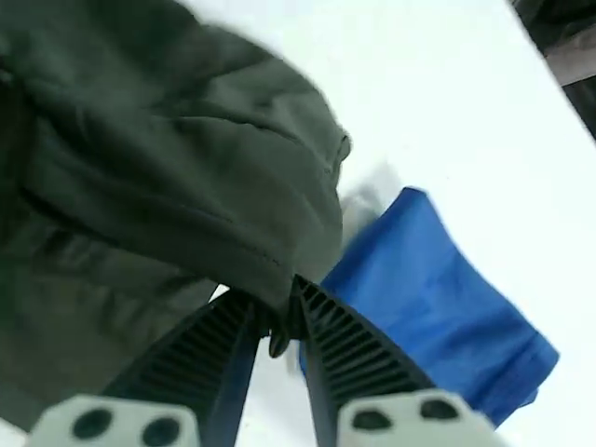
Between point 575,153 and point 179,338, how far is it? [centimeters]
40.0 centimeters

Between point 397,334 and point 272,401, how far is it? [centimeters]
9.0 centimeters

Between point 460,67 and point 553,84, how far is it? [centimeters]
10.5 centimeters

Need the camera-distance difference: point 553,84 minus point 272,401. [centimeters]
10.1 centimeters

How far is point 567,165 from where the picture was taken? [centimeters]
37.5 centimeters

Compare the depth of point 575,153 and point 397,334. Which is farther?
Point 575,153

